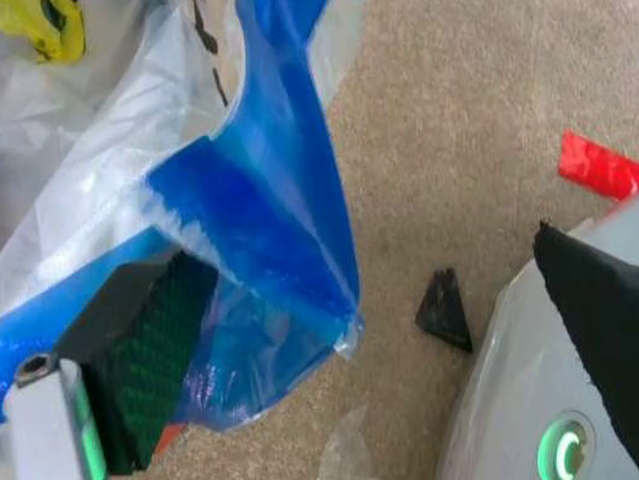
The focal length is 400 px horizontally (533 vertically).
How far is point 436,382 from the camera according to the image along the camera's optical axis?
360 millimetres

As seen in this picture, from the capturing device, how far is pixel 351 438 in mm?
345

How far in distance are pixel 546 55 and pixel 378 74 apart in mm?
212

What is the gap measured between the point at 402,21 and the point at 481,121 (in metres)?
0.13

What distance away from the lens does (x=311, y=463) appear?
34.2 centimetres

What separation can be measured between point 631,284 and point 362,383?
11.48 inches

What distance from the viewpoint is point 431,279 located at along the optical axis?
38.5 centimetres

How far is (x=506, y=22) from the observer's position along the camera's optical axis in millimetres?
474

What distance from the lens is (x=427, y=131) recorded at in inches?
16.94

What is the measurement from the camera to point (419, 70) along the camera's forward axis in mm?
452

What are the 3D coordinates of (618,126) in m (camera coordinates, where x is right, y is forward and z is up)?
(0.360, 0.449, 0.102)

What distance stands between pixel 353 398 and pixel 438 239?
14.7 cm

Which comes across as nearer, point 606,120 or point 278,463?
point 278,463

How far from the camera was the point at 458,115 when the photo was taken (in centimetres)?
43.7

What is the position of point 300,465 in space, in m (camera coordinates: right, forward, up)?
(-0.015, 0.341, -0.145)

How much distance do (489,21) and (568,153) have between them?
0.15 meters

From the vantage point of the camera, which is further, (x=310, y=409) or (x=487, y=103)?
(x=487, y=103)

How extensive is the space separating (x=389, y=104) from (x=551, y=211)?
197 mm

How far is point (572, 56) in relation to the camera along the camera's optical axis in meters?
0.47

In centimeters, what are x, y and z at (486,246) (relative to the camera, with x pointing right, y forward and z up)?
(17.4, 39.8, -0.5)

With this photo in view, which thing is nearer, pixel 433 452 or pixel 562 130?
pixel 433 452
